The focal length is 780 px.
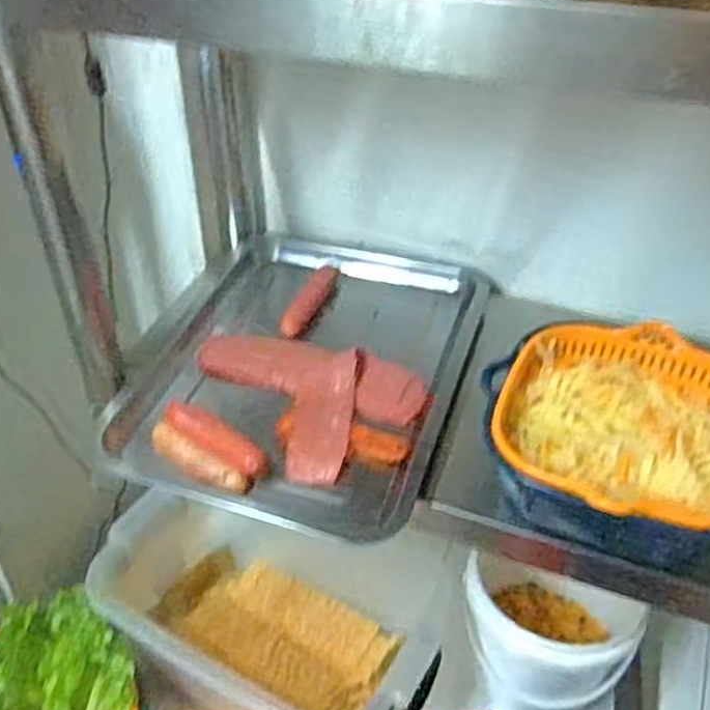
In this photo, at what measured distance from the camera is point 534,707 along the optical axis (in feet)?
2.56

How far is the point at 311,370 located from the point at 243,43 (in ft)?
1.01

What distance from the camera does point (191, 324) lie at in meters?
0.73

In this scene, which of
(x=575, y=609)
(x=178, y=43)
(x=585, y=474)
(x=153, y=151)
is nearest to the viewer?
(x=585, y=474)

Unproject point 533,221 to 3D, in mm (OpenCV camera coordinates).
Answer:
(165, -124, 744)

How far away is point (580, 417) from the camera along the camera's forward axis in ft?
1.89

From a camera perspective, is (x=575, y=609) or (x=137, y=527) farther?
(x=575, y=609)

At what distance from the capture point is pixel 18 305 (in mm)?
692

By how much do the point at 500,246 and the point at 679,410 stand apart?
0.794ft

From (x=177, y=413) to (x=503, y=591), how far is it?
457 mm

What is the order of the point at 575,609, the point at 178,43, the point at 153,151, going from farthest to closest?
the point at 575,609 > the point at 153,151 > the point at 178,43

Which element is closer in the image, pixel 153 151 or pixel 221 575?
pixel 153 151

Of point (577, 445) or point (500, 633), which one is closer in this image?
point (577, 445)

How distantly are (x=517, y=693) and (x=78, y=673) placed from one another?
1.435ft

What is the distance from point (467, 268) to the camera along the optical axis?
0.76 meters

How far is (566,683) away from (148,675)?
42.1 cm

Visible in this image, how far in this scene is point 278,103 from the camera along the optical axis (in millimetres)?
765

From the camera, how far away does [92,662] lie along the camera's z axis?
0.71 m

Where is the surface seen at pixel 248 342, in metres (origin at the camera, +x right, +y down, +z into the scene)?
(-0.099, -0.011, 0.710)

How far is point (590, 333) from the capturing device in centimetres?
61.8

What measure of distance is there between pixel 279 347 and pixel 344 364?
6.9cm

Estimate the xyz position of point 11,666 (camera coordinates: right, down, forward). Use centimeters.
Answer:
(-32.8, 29.8, 70.8)

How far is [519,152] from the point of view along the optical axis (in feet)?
2.36
